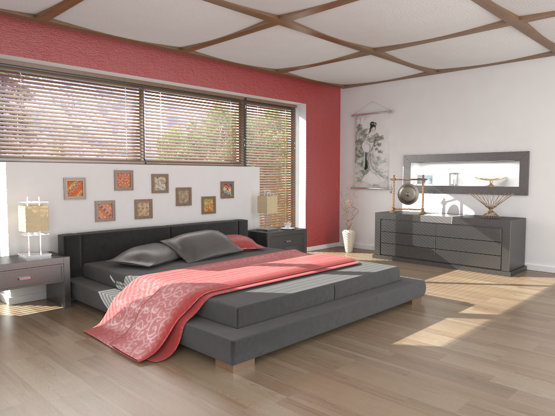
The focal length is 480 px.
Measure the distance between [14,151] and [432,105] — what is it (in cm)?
489

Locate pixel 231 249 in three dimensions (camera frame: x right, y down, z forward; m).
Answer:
(-0.45, 0.40, 4.68)

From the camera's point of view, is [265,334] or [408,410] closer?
[408,410]

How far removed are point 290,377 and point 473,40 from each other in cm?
360

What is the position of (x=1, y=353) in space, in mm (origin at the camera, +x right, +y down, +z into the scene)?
(-1680, 890, 2929)

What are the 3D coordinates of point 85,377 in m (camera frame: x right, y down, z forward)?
(-1.03, 0.91, 2.58)

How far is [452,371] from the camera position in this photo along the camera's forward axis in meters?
2.66

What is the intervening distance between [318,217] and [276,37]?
3.23 meters

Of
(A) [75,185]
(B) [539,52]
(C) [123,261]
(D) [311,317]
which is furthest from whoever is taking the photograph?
(B) [539,52]

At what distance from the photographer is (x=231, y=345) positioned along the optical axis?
2.61 meters

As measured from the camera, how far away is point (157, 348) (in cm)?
284

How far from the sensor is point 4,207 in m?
4.06

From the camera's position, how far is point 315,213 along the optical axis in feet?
23.1

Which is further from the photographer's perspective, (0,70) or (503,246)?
(503,246)

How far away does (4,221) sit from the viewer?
4072mm

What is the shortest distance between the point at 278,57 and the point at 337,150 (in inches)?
102

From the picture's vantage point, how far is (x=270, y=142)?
6548 millimetres

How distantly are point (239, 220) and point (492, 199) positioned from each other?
9.40 feet

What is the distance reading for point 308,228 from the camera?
22.7 feet

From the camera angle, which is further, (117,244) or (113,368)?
(117,244)

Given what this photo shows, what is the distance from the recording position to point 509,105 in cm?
564

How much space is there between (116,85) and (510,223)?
174 inches

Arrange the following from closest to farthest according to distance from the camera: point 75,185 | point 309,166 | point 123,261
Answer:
point 123,261, point 75,185, point 309,166
